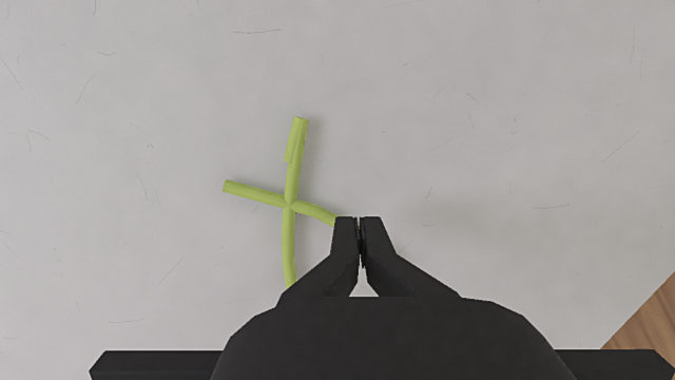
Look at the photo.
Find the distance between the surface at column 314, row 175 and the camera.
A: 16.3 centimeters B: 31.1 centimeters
A: 16.3 centimeters

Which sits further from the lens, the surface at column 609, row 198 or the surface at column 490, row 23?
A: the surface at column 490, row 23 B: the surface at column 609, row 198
B: the surface at column 609, row 198

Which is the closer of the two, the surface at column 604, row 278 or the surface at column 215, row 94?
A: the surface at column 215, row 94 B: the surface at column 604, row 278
A: the surface at column 215, row 94

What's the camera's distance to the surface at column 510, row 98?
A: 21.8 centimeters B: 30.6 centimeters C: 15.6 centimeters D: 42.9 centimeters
C: 15.6 centimeters

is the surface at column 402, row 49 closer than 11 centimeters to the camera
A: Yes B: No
B: No

